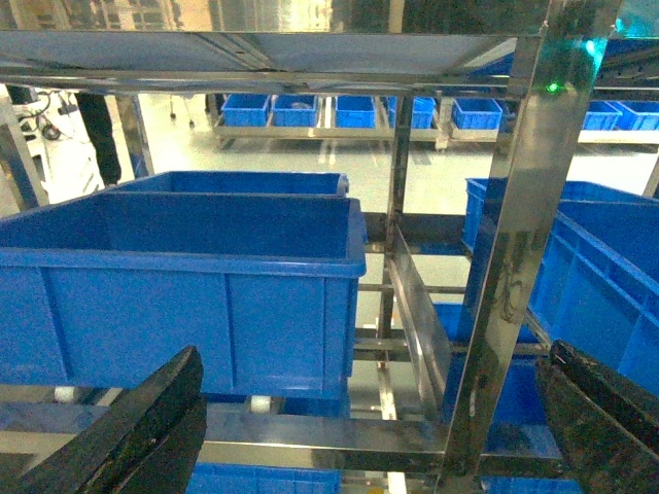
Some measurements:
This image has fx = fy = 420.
> Along the approach direction, how far must the gripper still advance to reach the blue box at pixel (117, 280)?
11.0 in
> left/right distance from the fingertips to the blue box at pixel (117, 280)
left 9.2 in
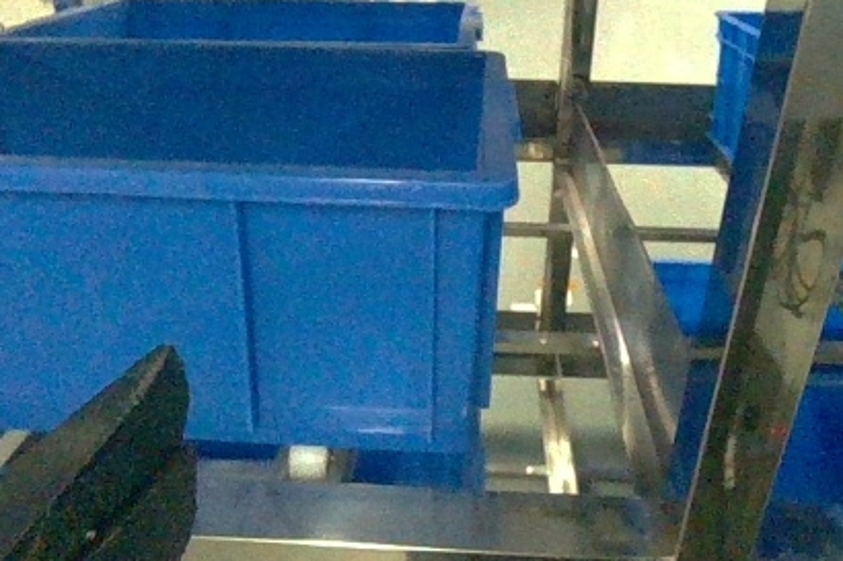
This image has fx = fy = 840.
> Along the approach direction, how far must the gripper still advance to reach the blue box at pixel (23, 214)?
11.0 in
> left/right distance from the fingertips to the blue box at pixel (23, 214)
left 9.1 in
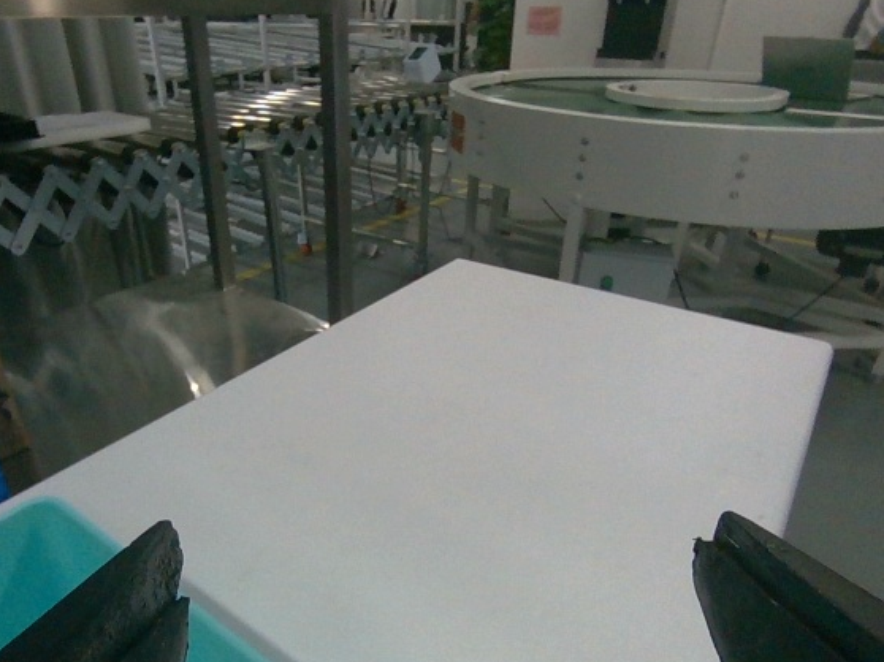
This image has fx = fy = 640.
> Along the approach direction, how far must the gripper still advance to reach the blue box at pixel (13, 583)?
6.4 in
> left/right distance from the fingertips to the blue box at pixel (13, 583)
left 8.1 in
